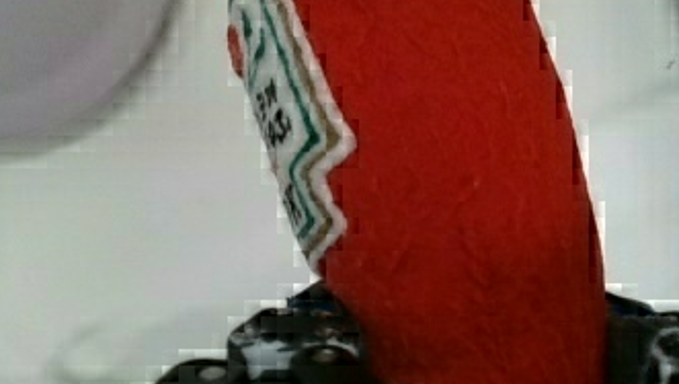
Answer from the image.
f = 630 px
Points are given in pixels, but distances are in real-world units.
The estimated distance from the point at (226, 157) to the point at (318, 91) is 0.263 m.
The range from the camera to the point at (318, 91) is 0.114 m.
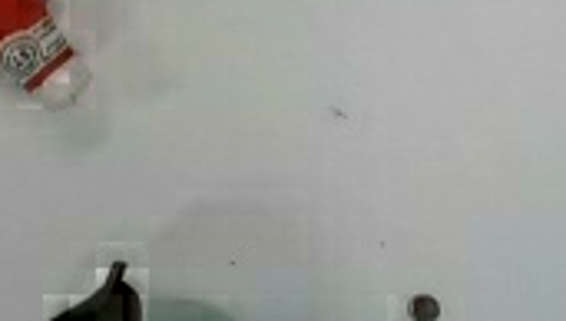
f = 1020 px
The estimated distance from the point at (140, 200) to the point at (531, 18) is 0.243 m.
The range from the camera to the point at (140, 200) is 0.567 m.
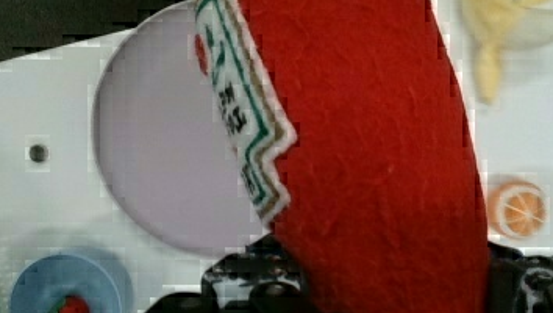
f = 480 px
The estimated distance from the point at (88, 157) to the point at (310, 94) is 0.398 m.
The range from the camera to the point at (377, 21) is 0.116 m.
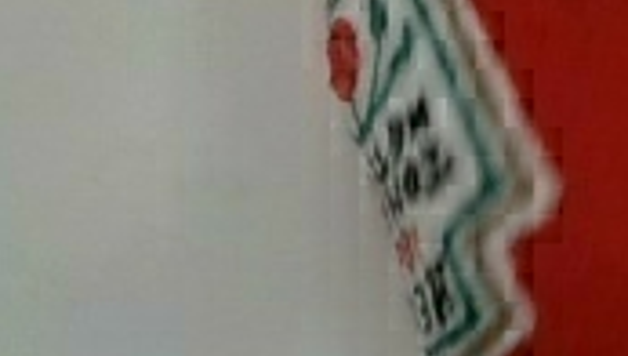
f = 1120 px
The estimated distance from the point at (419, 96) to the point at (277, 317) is 0.057 m.
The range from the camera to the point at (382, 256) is 0.205 m.
